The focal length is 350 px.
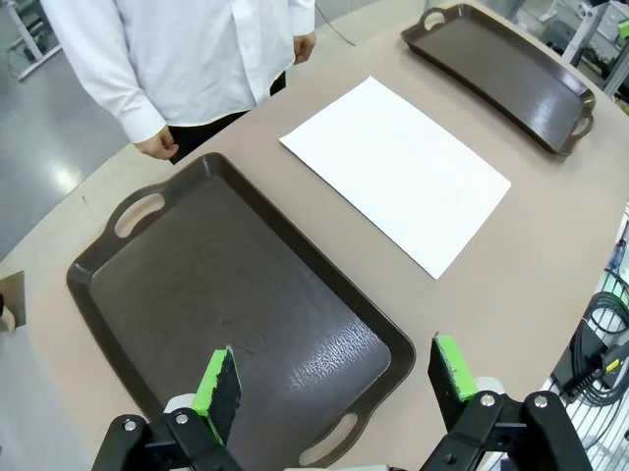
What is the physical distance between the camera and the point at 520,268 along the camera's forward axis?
1.466ft

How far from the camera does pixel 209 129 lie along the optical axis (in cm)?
66.0

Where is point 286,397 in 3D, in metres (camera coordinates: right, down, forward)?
(-0.037, 0.169, 0.381)

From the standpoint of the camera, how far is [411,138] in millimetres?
517

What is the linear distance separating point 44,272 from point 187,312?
1.446 metres

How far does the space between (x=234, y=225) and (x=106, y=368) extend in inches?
10.11

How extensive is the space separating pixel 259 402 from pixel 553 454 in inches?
14.23

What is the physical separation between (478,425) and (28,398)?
181.9 cm

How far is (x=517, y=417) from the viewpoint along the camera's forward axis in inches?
3.30

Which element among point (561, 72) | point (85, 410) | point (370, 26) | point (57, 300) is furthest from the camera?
point (370, 26)

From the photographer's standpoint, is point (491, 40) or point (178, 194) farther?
point (491, 40)

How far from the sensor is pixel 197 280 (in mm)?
428

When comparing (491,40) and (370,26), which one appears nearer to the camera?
(491,40)

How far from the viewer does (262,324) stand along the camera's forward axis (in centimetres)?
41.1

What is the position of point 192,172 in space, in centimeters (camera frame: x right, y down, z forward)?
(-17.7, -11.0, 46.7)

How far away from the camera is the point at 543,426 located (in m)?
0.073

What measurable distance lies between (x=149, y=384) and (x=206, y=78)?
484 mm

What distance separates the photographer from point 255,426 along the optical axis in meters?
0.368

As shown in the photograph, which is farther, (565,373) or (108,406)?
(565,373)

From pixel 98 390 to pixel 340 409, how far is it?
1.013 feet

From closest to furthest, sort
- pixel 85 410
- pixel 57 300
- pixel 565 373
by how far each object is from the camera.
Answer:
pixel 85 410 < pixel 57 300 < pixel 565 373

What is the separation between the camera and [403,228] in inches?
18.19

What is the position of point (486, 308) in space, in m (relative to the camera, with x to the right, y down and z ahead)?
(0.221, 0.077, 0.426)
